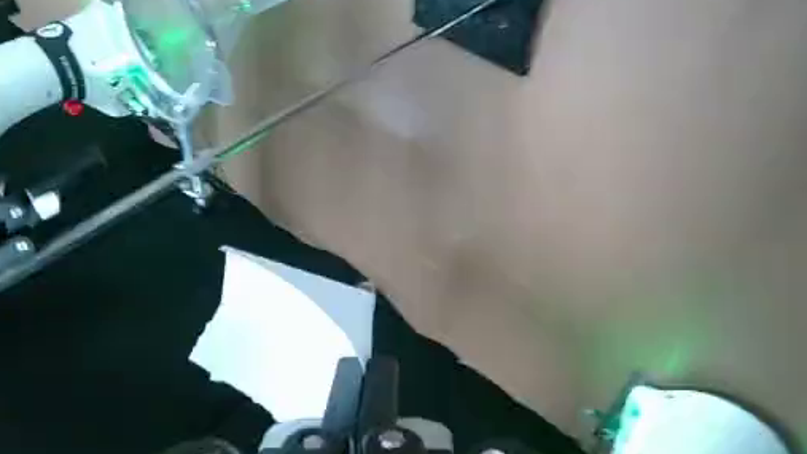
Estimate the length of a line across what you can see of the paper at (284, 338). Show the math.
True size ~ 3.8 cm
Edges: (264, 404), (306, 272)
Size in the image = sqrt((306 - 264)**2 + (404 - 272)**2) = 139 px
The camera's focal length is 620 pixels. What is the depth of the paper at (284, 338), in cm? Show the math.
Depth = focal length * true size / size in the image = 620 * 3.8 / 139 = 16.9 cm
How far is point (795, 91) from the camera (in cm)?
44.4
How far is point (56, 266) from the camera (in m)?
0.959
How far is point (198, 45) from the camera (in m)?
0.310
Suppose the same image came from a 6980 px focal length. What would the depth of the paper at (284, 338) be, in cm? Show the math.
Depth = focal length * true size / size in the image = 6980 * 3.8 / 139 = 190.8 cm
